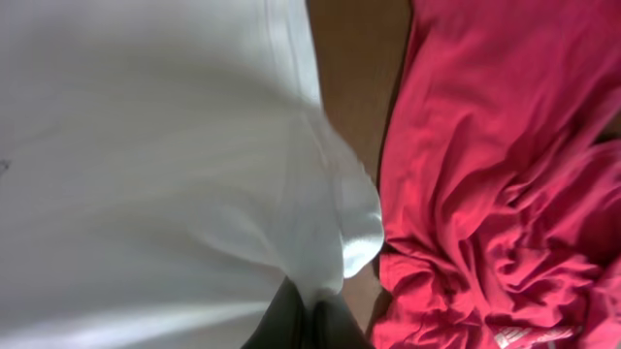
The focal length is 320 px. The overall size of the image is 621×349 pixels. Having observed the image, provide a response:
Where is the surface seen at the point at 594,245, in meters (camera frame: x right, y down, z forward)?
(0.314, 0.079, 0.342)

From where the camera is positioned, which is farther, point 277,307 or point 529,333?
point 529,333

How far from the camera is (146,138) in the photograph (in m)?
0.303

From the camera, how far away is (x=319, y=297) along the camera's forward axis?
7.5 centimetres

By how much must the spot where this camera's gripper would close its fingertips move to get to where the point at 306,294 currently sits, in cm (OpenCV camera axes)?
(0.0, -0.5, -1.7)

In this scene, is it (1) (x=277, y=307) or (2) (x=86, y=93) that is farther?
(2) (x=86, y=93)

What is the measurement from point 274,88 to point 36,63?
0.745 feet

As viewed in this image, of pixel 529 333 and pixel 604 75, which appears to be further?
pixel 529 333

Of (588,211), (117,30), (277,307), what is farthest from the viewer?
(588,211)

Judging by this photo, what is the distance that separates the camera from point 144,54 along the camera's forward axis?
0.986ft

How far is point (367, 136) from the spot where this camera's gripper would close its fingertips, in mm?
267

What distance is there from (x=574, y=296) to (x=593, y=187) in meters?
0.126

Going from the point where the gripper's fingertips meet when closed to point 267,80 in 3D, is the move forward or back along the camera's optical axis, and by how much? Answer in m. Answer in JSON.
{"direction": "forward", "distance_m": 0.218}

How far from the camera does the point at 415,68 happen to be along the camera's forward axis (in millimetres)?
323

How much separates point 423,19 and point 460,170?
15.9 cm

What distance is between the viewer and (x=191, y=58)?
11.91 inches

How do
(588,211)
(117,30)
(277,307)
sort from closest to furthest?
(277,307)
(117,30)
(588,211)

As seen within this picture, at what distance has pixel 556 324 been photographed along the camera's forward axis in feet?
1.172

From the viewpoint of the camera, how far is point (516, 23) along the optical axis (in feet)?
1.018

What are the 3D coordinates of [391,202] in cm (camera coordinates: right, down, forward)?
(9.1, 3.1, 34.2)

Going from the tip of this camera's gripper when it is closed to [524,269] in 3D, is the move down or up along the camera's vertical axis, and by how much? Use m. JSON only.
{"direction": "down", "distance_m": 0.062}

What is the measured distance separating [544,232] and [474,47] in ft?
0.690

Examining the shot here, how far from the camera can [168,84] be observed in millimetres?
305

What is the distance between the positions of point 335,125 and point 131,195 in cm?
21.7

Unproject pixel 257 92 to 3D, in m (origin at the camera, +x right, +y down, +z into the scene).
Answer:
(-0.050, -0.080, 0.313)

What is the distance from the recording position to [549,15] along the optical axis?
0.305 metres

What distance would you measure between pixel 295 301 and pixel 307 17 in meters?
0.310
